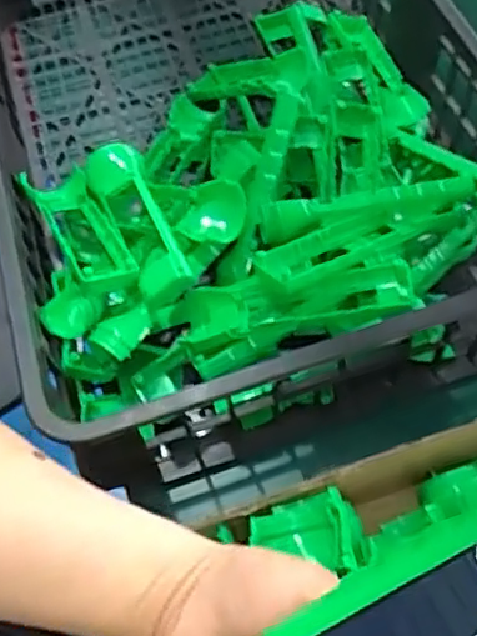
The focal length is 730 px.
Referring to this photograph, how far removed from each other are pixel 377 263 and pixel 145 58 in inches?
15.49

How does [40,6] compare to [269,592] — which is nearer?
[269,592]

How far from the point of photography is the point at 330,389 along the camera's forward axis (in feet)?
1.804

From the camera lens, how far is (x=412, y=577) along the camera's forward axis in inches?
10.31

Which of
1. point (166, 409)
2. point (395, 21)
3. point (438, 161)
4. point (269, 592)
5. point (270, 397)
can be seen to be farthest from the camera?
point (395, 21)

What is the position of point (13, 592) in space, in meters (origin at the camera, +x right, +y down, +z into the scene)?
(-0.092, 0.111, 0.311)

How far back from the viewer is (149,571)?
0.315 meters

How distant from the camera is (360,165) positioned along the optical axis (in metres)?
0.620

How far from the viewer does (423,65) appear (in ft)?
2.089

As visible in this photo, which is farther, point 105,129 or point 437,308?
point 105,129

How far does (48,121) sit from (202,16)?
8.24 inches

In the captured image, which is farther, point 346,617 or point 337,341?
point 337,341

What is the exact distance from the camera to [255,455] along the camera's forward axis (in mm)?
566

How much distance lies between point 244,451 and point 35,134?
38.5 centimetres

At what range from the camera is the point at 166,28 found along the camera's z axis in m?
0.770

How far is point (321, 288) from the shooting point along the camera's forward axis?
0.519 metres

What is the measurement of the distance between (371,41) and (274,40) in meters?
0.105

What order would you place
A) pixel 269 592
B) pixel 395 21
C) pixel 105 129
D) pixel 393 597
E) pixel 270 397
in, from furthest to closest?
1. pixel 105 129
2. pixel 395 21
3. pixel 270 397
4. pixel 269 592
5. pixel 393 597

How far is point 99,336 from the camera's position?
52.6cm

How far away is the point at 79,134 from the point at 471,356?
42.8cm

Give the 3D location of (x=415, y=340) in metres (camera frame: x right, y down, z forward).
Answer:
(0.124, 0.014, 0.519)

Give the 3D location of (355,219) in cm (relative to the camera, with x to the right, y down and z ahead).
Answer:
(8.7, -7.5, 54.2)

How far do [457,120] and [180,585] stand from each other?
0.461 meters
